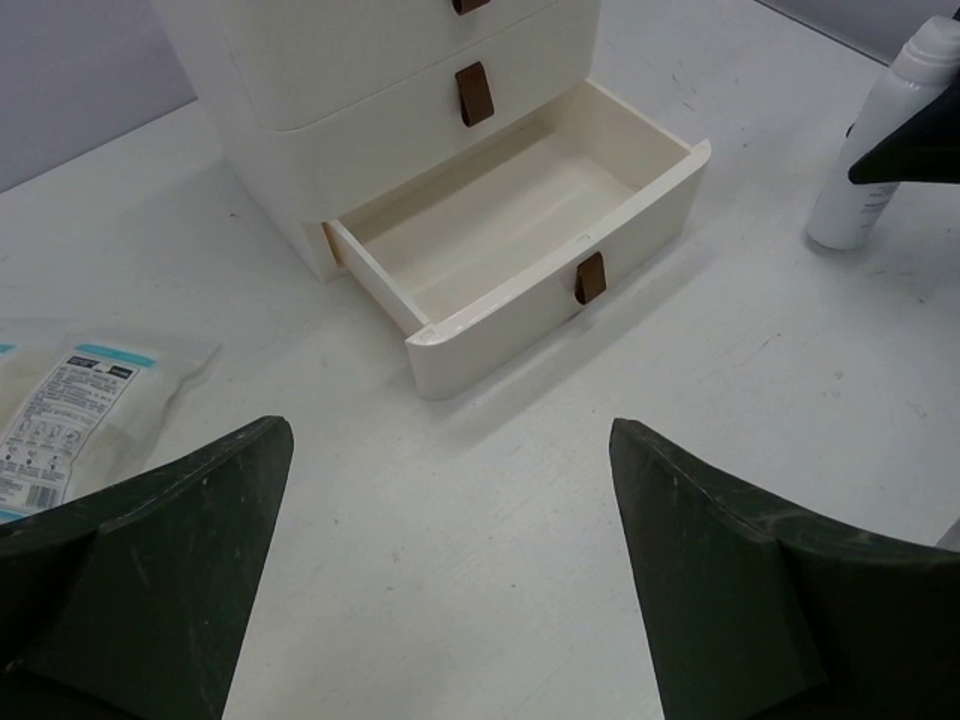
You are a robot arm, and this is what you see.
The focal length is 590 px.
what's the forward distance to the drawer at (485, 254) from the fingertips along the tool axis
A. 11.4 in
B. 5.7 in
A.
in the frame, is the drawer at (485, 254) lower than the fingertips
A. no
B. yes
A.
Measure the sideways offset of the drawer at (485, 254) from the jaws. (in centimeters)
Right by 1.7 cm
